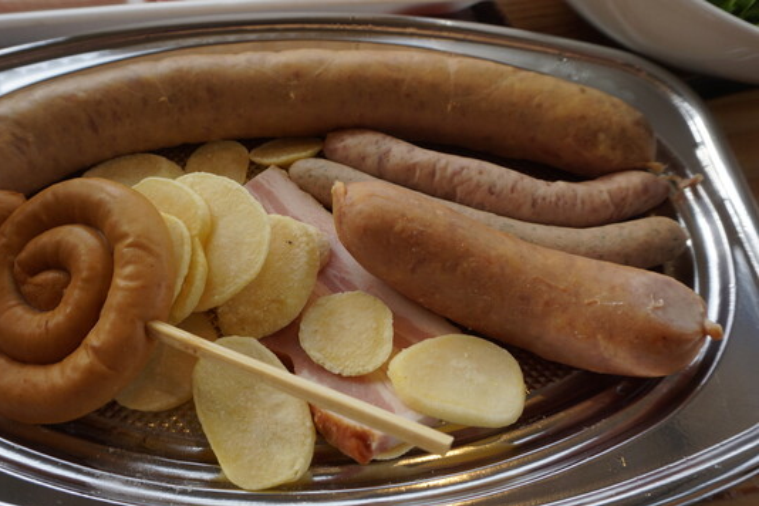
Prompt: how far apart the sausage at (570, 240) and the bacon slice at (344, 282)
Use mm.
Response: The distance is about 86 mm.

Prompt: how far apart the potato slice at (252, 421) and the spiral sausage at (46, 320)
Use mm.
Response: The distance is about 78 mm.

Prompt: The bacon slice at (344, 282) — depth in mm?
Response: Its depth is about 343 mm.

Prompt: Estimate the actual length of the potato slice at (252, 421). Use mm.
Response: Approximately 54 mm.

